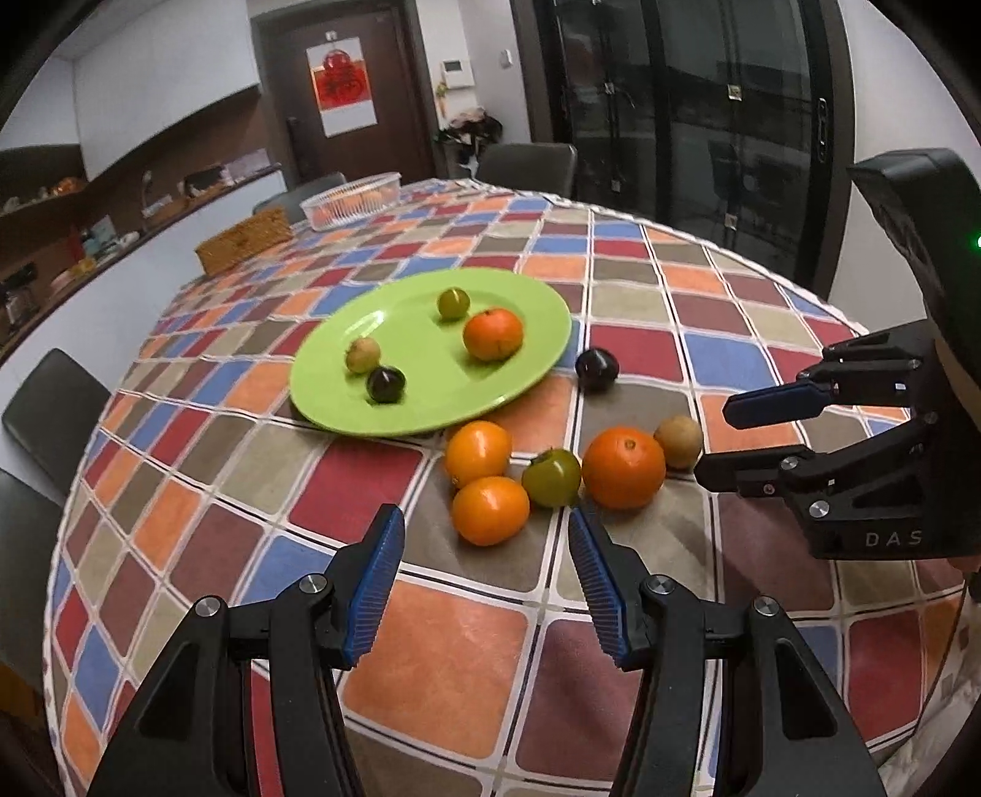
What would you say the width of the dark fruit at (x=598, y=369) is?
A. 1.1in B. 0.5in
A. 1.1in
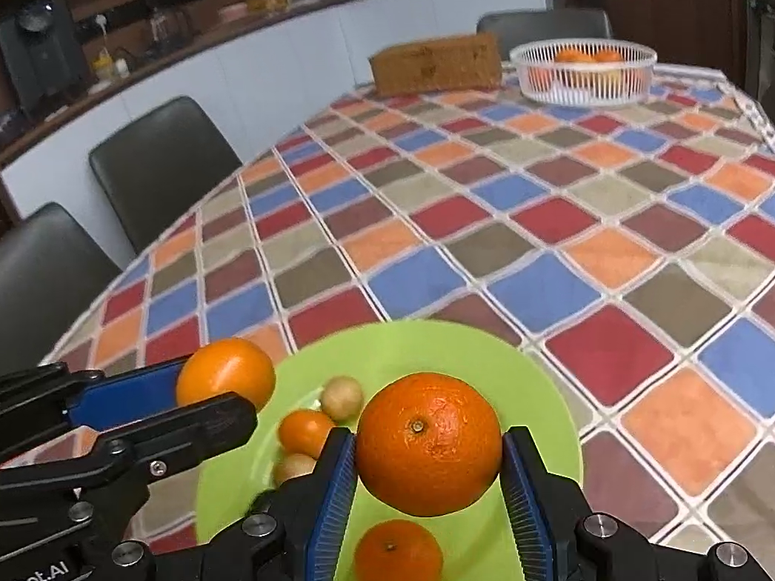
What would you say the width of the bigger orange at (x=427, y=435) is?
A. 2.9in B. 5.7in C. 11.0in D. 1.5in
D. 1.5in
